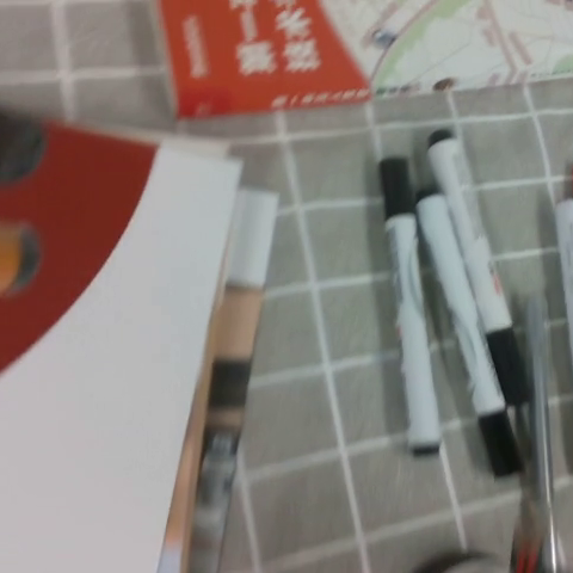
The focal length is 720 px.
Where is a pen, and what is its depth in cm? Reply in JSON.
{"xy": [424, 435], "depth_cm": 33.6}
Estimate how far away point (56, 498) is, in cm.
28.1
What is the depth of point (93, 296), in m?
0.303
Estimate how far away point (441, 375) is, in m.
0.356
